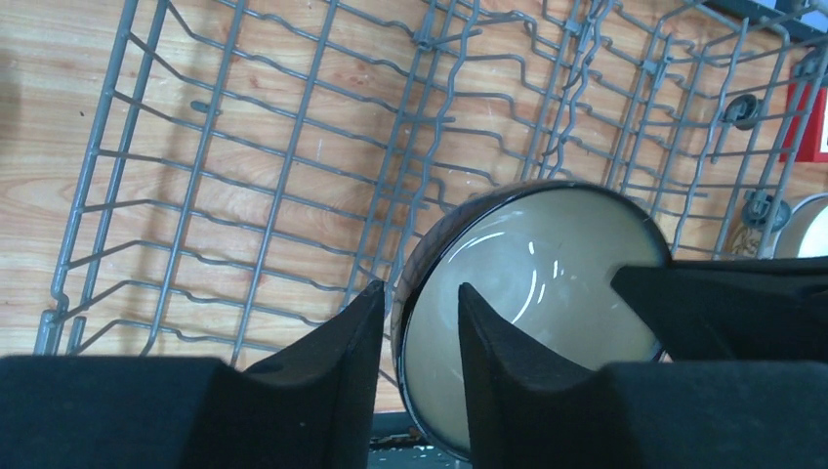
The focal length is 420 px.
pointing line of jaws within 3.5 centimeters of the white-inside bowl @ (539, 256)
no
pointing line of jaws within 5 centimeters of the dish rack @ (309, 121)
no
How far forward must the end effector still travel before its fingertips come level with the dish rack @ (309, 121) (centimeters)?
17.9 centimeters or so.
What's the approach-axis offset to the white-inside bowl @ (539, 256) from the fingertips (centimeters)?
4.3 centimeters from the fingertips.
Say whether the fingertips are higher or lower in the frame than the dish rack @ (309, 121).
In the frame, the fingertips appear lower than the dish rack @ (309, 121).
